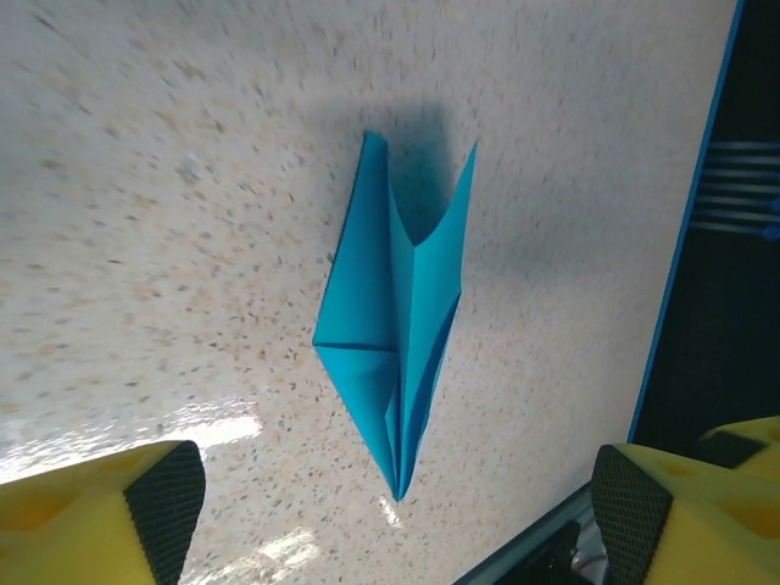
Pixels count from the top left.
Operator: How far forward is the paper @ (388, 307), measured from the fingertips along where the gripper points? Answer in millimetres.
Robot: ~151 millimeters
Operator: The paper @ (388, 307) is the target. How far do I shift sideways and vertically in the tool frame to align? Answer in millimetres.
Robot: left 5 millimeters, then down 48 millimeters
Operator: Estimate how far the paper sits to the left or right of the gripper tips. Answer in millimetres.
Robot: left 5 millimeters
